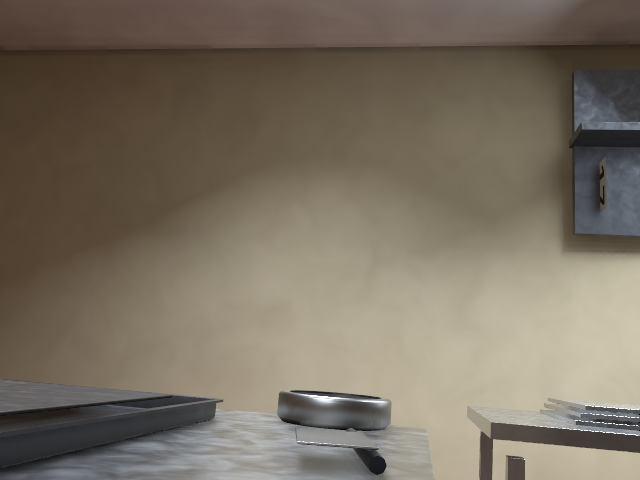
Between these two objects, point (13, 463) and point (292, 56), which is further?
point (292, 56)

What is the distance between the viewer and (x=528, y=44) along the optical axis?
4207 mm

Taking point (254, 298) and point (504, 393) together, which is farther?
point (254, 298)

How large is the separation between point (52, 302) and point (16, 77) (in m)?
1.85

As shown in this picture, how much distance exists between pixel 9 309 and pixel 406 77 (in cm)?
329.8

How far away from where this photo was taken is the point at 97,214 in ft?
14.63

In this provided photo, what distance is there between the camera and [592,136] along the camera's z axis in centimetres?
371.8

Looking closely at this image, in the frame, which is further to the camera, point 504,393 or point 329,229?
point 329,229

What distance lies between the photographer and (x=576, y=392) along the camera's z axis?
12.180 ft

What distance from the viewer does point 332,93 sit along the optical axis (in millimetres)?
4372

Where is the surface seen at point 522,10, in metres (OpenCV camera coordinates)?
(1.269, -1.438, 3.824)

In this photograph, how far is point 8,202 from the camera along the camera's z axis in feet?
15.08

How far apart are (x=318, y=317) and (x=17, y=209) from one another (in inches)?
95.70

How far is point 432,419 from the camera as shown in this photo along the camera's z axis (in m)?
3.81

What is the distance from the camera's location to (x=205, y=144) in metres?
4.44

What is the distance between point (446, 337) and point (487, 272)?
0.50m

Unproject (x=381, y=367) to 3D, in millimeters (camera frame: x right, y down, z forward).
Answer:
(395, 819, 3922)

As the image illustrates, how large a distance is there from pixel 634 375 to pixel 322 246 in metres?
2.09

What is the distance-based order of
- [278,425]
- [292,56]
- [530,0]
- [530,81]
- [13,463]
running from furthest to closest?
[292,56] → [530,81] → [530,0] → [278,425] → [13,463]

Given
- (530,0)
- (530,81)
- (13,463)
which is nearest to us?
(13,463)

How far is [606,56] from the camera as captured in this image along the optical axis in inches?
162.11

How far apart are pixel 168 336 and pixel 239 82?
1.90m

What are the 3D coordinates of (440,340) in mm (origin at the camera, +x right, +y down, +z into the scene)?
(770, 642, 3900)
